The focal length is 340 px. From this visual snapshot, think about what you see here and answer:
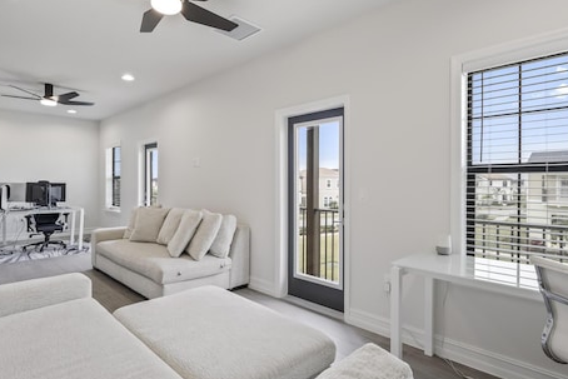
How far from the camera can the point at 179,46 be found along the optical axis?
349cm

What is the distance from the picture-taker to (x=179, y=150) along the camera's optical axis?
5096 millimetres

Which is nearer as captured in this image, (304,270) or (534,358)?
(534,358)

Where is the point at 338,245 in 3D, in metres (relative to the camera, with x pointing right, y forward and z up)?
(0.52, 3.35, -0.54)

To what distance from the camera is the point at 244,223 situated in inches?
161

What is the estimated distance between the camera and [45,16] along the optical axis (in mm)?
2754

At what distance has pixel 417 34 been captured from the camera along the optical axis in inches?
103

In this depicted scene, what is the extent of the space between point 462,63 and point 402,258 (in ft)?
4.75

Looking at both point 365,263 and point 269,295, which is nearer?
point 365,263

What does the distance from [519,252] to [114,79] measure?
4958 mm

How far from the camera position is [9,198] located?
582cm

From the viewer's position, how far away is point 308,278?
3582 mm

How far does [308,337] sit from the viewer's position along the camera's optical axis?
5.71ft

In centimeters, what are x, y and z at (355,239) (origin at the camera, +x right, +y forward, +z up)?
(62, 304, -44)

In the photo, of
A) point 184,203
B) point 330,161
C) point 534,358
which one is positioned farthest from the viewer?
point 184,203

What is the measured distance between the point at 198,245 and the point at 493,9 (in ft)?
10.6

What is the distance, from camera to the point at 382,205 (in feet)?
9.38

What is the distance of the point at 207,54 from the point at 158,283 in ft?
8.34

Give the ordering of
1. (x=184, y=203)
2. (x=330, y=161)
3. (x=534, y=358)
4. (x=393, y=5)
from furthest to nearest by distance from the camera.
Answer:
(x=184, y=203), (x=330, y=161), (x=393, y=5), (x=534, y=358)

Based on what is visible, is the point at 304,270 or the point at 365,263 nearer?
the point at 365,263

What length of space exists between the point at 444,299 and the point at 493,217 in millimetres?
680

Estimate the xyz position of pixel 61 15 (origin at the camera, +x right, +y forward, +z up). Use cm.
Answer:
(-195, 274, 153)

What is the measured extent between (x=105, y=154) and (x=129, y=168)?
1417 mm
